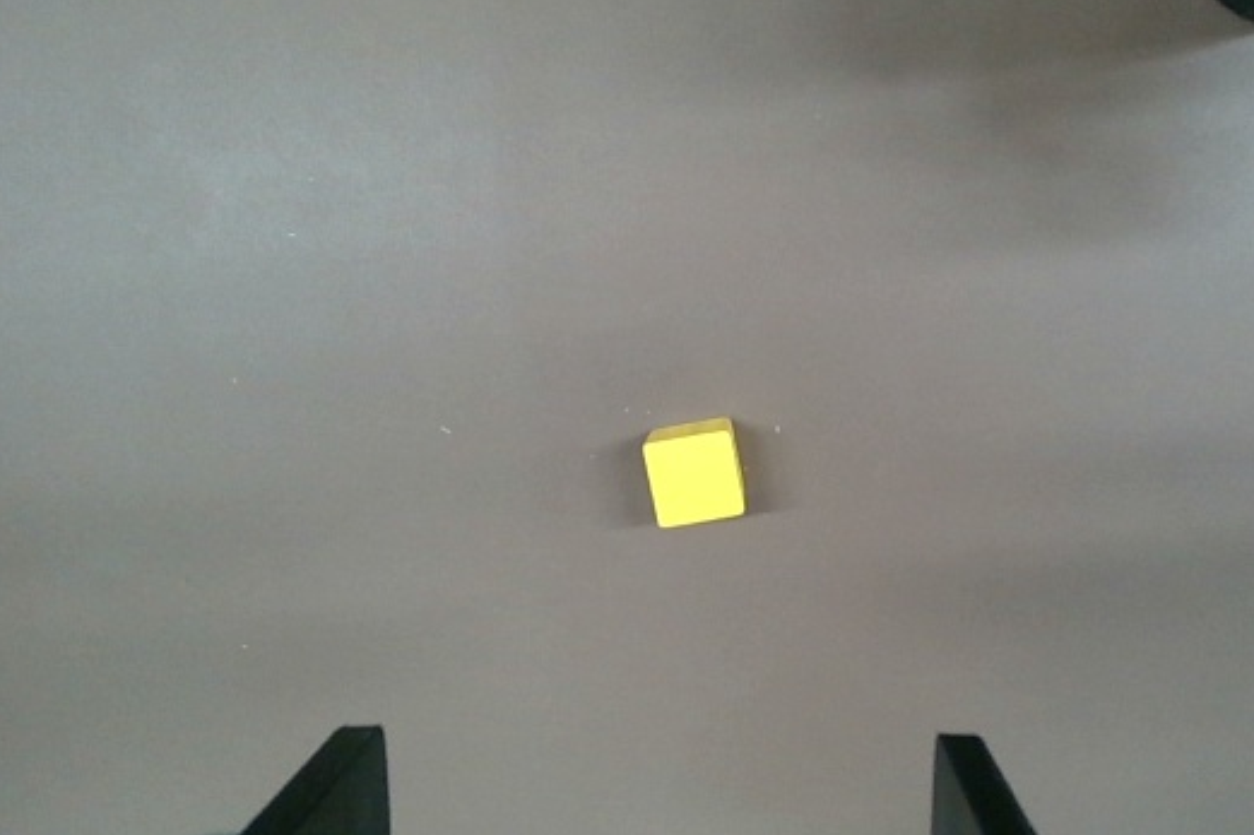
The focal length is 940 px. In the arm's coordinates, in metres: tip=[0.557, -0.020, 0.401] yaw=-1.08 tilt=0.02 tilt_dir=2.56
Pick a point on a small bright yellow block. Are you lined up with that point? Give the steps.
Small bright yellow block: pixel (689, 460)
Where the gripper would land: (715, 445)
Gap right in the image ≈ -0.015 m
Gap up in the image ≈ -0.009 m
Image right, in the arm's axes = (cos(yaw), sin(yaw)) = (cos(-1.08), sin(-1.08)) = (0.471, -0.882)
Image up, in the arm's axes = (-sin(yaw), cos(yaw)) = (0.882, 0.471)
Move = gap right · image right + gap up · image up = -0.015 · (0.471, -0.882) + (-0.009) · (0.882, 0.471) = (-0.015, 0.009) m
Goal = tip + move = (0.557, -0.020) + (-0.015, 0.009) = (0.542, -0.011) m
Length of the move = √((-0.015)² + 0.009²) = 0.017 m
Lined up (within 0.02 m)? 0.017 < 0.02, so yes
